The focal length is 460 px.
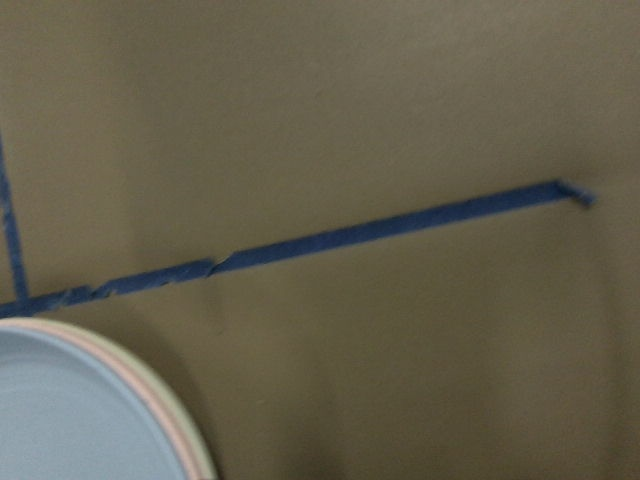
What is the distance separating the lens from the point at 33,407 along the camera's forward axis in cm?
27.3

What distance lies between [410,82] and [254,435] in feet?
0.675

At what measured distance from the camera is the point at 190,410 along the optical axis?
0.853 ft

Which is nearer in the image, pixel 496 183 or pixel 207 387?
pixel 496 183

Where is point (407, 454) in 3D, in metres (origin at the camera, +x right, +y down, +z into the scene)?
(0.044, 0.111, 0.237)

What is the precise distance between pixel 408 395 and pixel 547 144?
0.467 ft

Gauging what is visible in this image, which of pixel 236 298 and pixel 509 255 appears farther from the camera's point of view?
pixel 236 298

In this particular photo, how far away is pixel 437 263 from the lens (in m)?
0.233

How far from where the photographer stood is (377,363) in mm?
239

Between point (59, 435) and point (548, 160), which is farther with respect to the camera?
point (59, 435)

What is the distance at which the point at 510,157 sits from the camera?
8.95 inches

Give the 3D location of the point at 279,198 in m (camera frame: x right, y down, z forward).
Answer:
(-0.023, -0.022, 0.251)

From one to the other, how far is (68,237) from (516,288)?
0.254 meters

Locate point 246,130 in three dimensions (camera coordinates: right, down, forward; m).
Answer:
(-0.041, -0.060, 0.255)

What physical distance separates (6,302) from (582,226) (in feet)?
1.085

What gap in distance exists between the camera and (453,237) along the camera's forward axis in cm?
23.2

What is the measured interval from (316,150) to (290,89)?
37 mm

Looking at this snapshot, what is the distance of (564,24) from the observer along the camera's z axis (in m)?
0.222

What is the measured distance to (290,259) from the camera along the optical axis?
0.249 meters

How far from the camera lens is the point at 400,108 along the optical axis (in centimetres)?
23.8

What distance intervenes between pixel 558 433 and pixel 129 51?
1.012 ft
